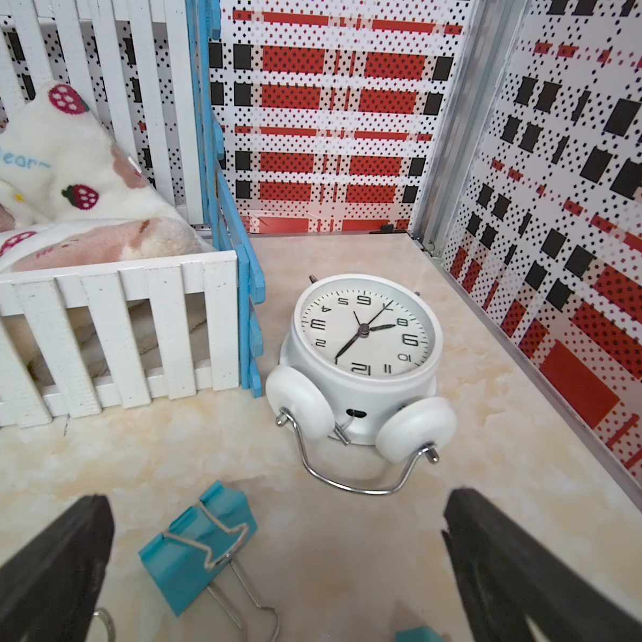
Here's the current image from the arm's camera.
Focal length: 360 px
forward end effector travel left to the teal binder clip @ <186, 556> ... 3.8 cm
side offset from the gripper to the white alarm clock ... 4.5 cm right
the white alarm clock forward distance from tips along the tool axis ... 11.2 cm
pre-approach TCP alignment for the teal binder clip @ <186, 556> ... 4.0 cm left, then 7.6 cm down
